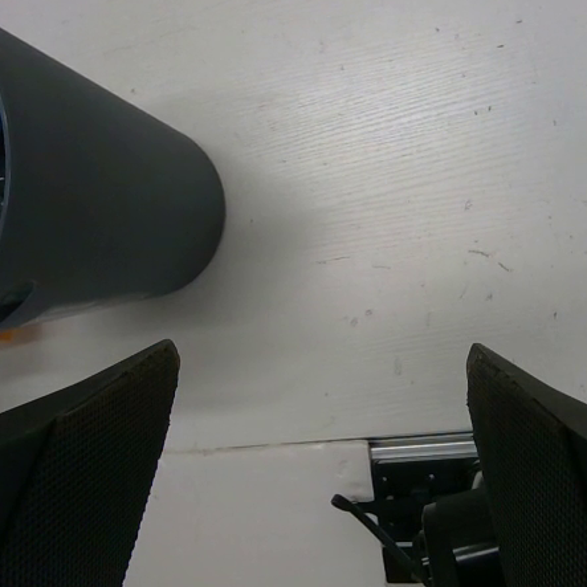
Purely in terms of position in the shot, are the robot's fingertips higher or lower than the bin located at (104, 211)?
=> lower
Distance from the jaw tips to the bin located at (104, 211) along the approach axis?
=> 13.8 centimetres
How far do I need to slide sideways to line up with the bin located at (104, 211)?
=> 12.8 centimetres left
